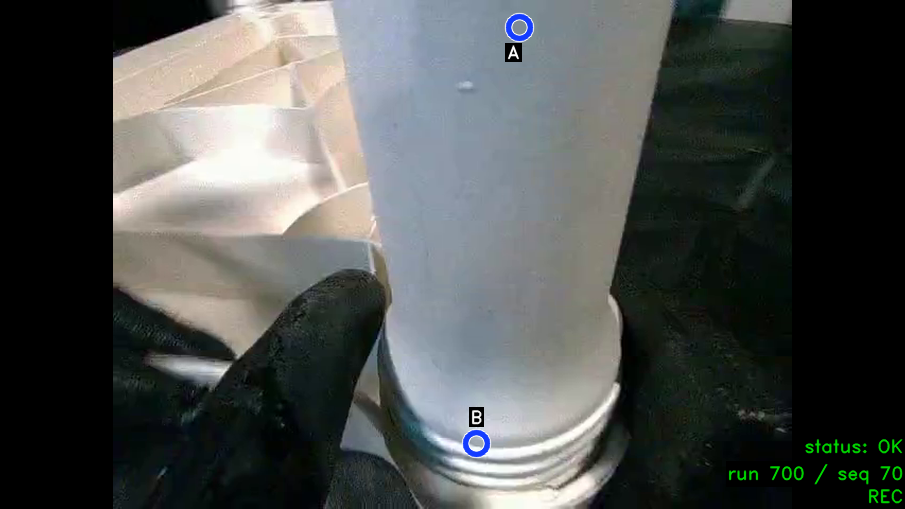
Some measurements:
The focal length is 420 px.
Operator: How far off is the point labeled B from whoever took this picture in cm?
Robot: 7.2 cm
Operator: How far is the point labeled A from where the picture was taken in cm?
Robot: 4.0 cm
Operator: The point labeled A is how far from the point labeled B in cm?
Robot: 6.3 cm
